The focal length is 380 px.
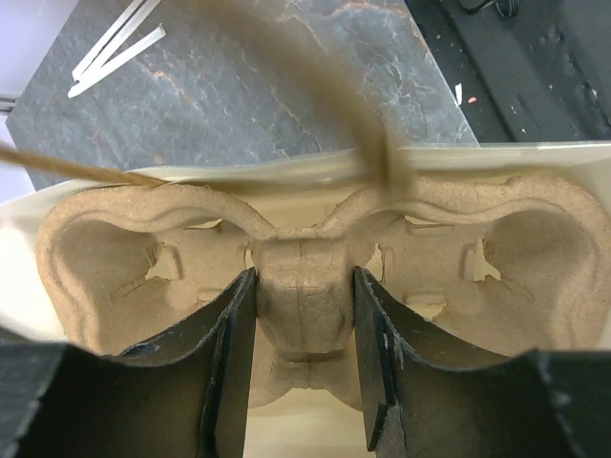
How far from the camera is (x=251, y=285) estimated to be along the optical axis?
4.96 inches

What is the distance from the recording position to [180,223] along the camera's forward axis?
0.474ft

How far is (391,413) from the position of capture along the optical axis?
7.6 centimetres

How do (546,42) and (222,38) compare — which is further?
(222,38)

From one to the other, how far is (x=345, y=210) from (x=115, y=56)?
21.46 inches

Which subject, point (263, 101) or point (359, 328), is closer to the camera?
point (359, 328)

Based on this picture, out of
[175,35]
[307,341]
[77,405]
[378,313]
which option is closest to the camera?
[77,405]

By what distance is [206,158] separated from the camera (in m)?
0.48

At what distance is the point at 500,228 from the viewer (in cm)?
16.1

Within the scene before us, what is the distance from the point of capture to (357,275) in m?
0.14

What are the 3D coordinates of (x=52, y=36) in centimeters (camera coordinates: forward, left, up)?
(59.0, 41.1, 30.9)

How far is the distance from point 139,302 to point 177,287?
0.75 inches

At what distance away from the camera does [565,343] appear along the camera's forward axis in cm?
13.7

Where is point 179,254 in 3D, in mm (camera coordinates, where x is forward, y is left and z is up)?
(183, 64, -12)

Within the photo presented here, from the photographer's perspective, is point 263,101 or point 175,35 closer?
point 263,101

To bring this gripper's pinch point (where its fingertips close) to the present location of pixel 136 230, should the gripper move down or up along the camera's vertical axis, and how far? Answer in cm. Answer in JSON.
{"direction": "up", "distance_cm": 1.9}

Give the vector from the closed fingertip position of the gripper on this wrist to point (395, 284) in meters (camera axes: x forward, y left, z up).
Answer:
(0.026, -0.041, -0.007)

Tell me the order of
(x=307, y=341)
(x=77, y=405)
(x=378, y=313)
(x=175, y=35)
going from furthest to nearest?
(x=175, y=35) > (x=307, y=341) > (x=378, y=313) > (x=77, y=405)

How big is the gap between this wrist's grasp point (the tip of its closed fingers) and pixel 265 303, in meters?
0.02

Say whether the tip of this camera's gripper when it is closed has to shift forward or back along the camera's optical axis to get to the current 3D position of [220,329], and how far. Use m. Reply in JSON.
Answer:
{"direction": "back", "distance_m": 0.061}

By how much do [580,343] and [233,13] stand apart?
0.45 meters

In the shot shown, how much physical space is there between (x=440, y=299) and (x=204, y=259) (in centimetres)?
11.6

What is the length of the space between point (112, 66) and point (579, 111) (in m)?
0.57

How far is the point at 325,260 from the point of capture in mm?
138

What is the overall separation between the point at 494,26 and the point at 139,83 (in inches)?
17.35

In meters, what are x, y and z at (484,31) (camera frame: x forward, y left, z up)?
(0.308, -0.144, 0.165)

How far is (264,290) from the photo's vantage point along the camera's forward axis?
139 mm
